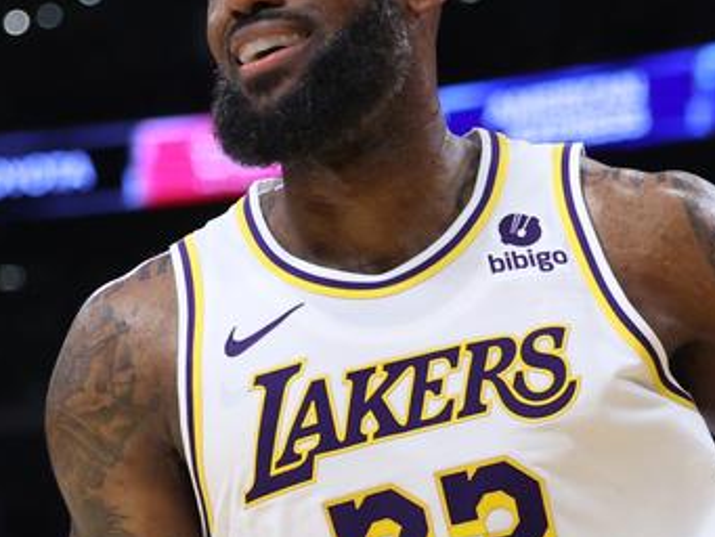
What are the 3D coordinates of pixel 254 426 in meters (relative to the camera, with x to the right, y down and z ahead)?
(-0.13, 0.20, 2.85)

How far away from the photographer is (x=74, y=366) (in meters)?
3.01

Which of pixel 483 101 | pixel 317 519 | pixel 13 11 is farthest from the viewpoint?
pixel 13 11

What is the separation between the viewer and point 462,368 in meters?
2.83

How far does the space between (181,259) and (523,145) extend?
50cm

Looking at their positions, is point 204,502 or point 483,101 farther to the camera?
point 483,101

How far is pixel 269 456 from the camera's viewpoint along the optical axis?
9.27 ft

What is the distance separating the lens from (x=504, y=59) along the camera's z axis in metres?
11.9

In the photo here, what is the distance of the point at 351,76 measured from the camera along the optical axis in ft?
9.71

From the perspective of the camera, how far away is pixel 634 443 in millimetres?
2798

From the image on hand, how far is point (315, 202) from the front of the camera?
3053mm

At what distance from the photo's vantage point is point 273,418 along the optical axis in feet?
9.33

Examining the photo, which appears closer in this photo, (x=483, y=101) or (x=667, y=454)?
(x=667, y=454)

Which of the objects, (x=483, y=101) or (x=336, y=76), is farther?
(x=483, y=101)

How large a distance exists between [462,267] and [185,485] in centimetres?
46

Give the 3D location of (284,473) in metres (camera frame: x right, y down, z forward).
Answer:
(-0.09, 0.26, 2.81)

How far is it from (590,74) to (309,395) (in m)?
8.78

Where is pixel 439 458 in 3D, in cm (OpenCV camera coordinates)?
(10, 23, 277)

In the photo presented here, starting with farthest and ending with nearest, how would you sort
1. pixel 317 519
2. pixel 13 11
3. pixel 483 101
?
pixel 13 11, pixel 483 101, pixel 317 519

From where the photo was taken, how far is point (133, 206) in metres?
12.5

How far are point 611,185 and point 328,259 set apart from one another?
39 cm

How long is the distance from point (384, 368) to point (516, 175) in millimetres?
378

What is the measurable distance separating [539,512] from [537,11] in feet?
37.2
